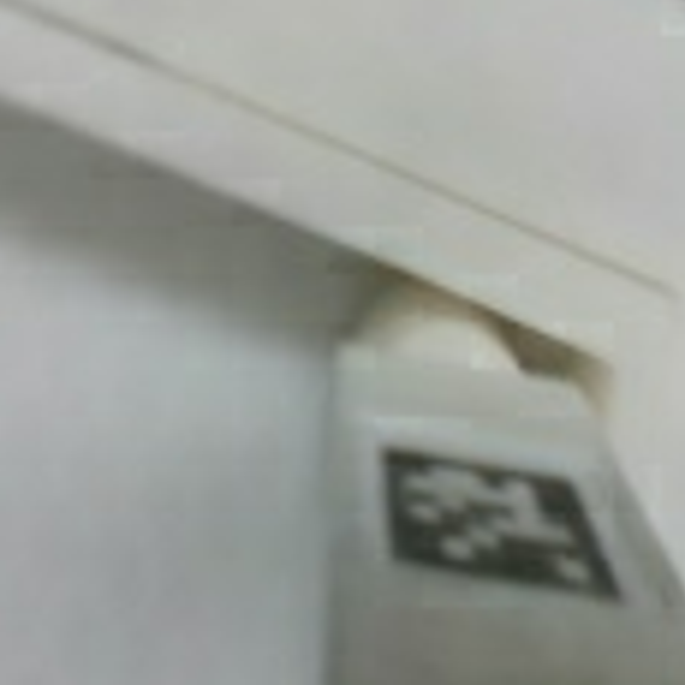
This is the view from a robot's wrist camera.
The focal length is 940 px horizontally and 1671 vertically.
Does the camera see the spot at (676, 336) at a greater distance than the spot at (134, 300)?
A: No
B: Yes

A: No

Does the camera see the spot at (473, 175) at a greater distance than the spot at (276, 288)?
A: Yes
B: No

B: No

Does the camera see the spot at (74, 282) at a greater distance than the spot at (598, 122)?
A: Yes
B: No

A: Yes

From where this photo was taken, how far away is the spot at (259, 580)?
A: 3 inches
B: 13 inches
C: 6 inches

C: 6 inches

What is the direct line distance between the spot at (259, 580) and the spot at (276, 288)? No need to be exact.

1 inch.

